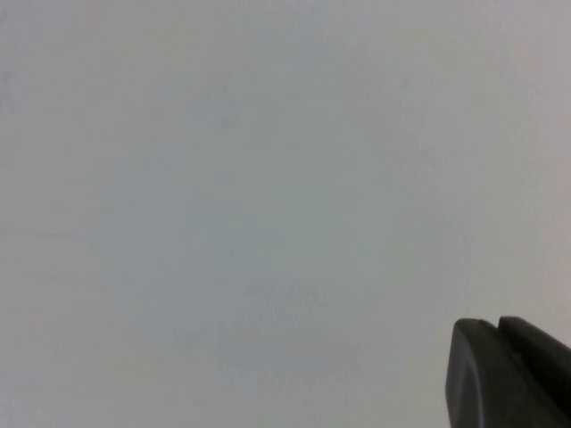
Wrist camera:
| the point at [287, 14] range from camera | 13.1 inches |
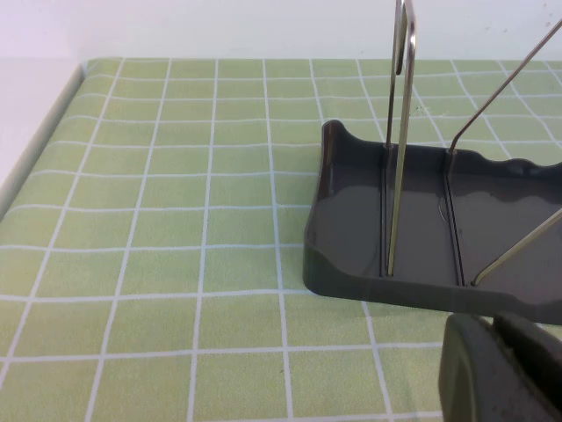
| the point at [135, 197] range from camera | 15.6 inches |
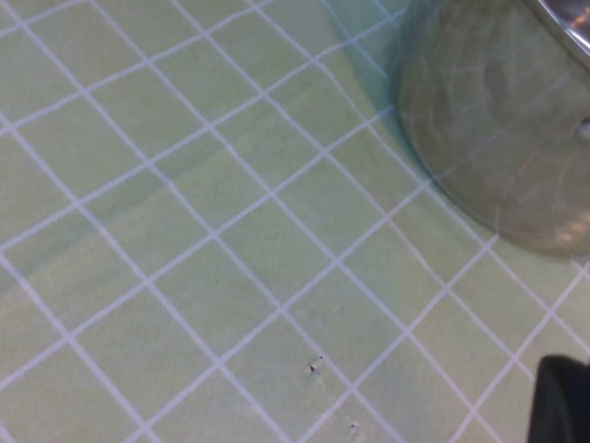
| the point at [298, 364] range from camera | 12.2 inches |
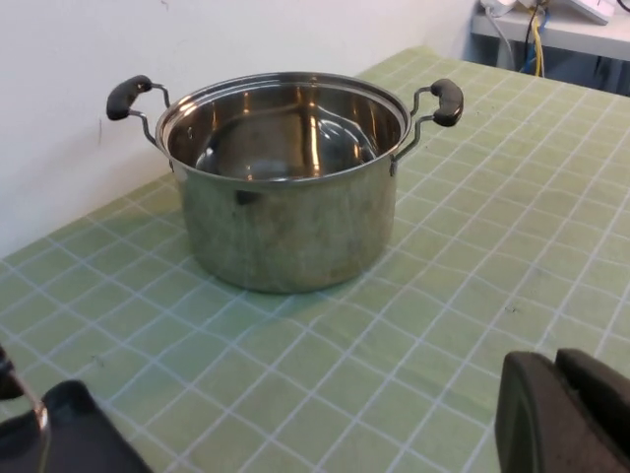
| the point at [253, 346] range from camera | 19.3 inches |
